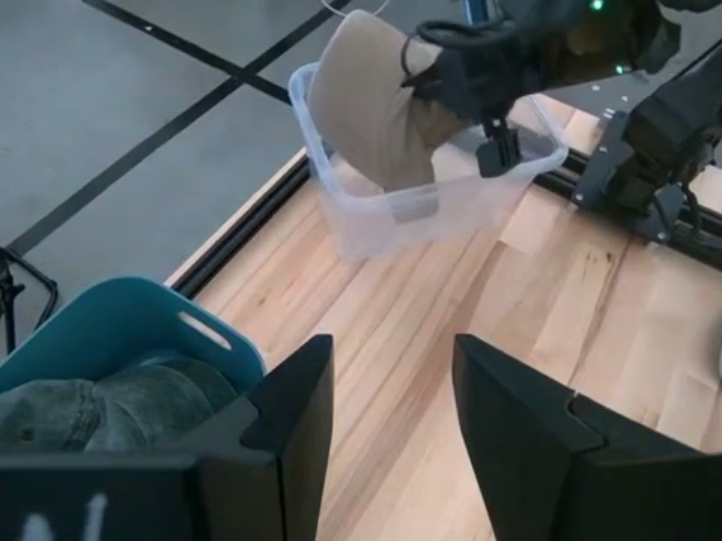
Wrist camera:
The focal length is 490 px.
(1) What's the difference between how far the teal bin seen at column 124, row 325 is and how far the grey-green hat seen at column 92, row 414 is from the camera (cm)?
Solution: The gap is 9.9 cm.
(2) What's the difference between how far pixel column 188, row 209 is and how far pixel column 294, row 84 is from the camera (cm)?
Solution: The gap is 113.5 cm.
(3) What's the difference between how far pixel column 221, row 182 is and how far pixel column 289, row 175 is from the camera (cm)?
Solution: The gap is 110.7 cm.
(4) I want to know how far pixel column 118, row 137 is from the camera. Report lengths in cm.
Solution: Its depth is about 181.7 cm.
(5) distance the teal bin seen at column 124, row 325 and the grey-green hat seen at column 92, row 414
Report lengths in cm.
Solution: 11.5 cm
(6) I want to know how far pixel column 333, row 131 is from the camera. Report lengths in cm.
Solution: Estimated at 50.7 cm.
